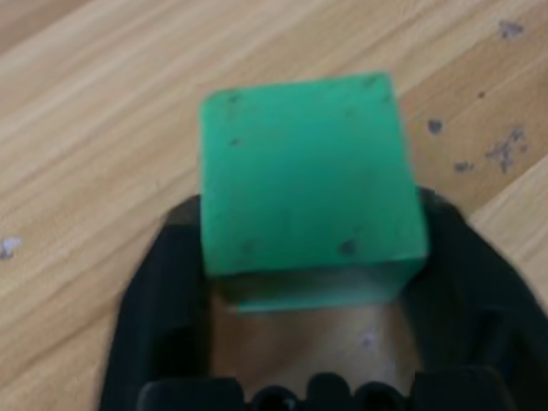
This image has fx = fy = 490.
Question: Compute the depth of the point at 223,173 in camera coordinates.
A) 93 millimetres
B) 134 millimetres
C) 192 millimetres
D) 65 millimetres
Answer: A)

Question: Compute the depth of the green block at 310,176 in camera coordinates.
A) 92 millimetres
B) 197 millimetres
Answer: A)

Question: Compute the depth of the point at 310,190 in camera coordinates.
A) 91 millimetres
B) 293 millimetres
C) 164 millimetres
Answer: A)

Question: Compute the depth of the point at 63,301 in camera coordinates.
A) 33 millimetres
B) 126 millimetres
C) 249 millimetres
D) 64 millimetres
Answer: B)

Question: Compute the depth of the point at 521,122 in camera coordinates.
A) 139 millimetres
B) 575 millimetres
C) 283 millimetres
Answer: A)

Question: Compute the depth of the point at 160,88 in camera coordinates.
A) 77 millimetres
B) 150 millimetres
Answer: B)

Question: I'd like the distance from the camera to the point at 423,54.
A) 252 millimetres
B) 149 millimetres
Answer: B)

Question: Now find how far the point at 521,122 is from the point at 160,88.
A) 45 millimetres
B) 69 millimetres
C) 105 millimetres
Answer: C)

